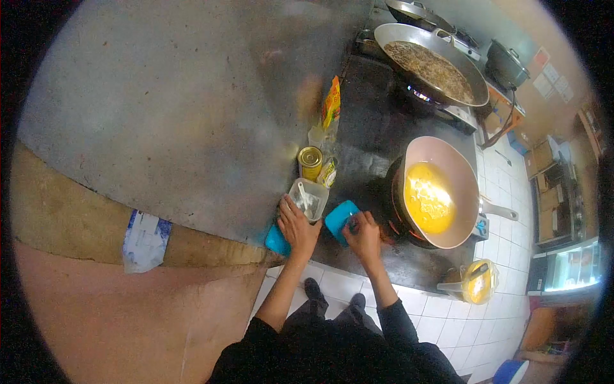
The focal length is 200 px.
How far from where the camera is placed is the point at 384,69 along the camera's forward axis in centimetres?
70.5

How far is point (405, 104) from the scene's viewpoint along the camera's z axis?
0.721 m

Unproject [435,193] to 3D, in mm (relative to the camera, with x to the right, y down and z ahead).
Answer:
(381, -16, 512)

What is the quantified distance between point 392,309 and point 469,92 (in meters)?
0.909

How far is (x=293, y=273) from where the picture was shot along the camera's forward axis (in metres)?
0.424

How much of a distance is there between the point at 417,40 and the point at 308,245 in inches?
43.40

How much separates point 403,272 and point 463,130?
78.7 cm

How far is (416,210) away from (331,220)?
249 mm

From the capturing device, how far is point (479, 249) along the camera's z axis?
1.335 m

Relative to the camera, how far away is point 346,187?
2.207ft

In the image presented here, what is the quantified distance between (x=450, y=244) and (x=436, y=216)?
0.329ft

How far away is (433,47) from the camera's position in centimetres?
65.5

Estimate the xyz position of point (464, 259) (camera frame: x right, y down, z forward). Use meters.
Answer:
(0.611, 0.243, 0.576)

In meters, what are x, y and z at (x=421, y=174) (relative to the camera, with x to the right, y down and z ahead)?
(0.343, -0.074, 0.534)

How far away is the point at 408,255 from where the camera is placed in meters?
0.598

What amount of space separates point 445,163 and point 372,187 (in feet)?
0.901

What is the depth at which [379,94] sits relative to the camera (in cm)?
72.3

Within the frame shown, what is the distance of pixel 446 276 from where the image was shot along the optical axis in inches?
22.16
